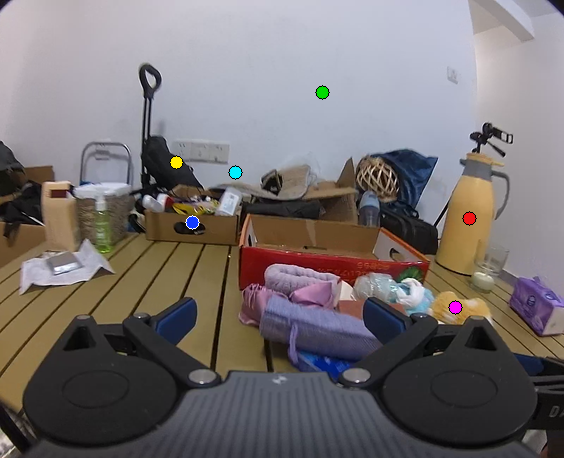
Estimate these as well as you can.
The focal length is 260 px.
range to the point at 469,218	20.7 inches
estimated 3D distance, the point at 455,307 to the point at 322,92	41.8 inches
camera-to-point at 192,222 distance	21.9 inches
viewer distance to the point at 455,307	12.0 inches
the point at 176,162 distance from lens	35.1 inches
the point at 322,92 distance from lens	41.7 inches
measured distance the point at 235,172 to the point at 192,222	24.4 inches
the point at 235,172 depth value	44.3 inches
